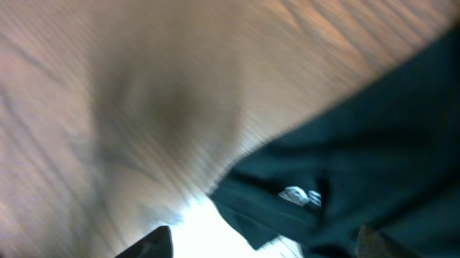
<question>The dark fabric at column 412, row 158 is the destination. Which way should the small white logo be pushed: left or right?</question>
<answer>right</answer>
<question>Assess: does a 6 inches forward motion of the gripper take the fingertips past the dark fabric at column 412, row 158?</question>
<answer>yes</answer>
